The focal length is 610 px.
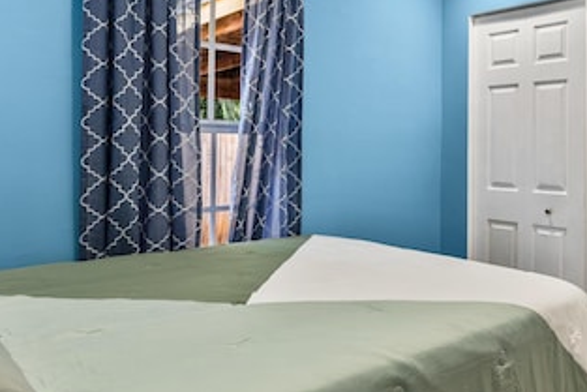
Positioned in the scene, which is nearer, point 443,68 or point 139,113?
point 139,113

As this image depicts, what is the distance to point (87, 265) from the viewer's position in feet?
7.51

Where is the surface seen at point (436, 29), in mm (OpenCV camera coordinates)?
(884, -1042, 3647)

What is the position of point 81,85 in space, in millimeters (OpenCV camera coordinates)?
(-801, -439, 2563)

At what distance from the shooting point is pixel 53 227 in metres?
2.57

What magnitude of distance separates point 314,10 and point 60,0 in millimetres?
1187

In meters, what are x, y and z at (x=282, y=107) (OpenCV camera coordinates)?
(-0.04, -0.44, 3.03)

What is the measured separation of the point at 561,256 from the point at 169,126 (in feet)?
6.68

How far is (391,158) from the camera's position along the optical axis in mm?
3503

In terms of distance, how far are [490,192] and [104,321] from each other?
8.10 feet

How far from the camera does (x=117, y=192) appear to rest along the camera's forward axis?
2591mm

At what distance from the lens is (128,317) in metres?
1.59

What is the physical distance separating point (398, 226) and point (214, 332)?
7.40 feet

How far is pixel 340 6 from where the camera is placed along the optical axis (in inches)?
128

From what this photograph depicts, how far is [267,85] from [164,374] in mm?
1955

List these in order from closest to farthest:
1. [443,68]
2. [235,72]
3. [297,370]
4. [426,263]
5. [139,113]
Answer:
[297,370] → [426,263] → [139,113] → [235,72] → [443,68]

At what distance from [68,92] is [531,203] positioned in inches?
90.1

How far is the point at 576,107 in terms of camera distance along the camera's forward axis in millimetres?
2897

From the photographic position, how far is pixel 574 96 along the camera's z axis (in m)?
2.90

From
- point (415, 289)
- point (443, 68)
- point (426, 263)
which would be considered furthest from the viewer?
point (443, 68)

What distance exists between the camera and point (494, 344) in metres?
1.45

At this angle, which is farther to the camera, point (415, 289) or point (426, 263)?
point (426, 263)

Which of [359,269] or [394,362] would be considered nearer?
[394,362]
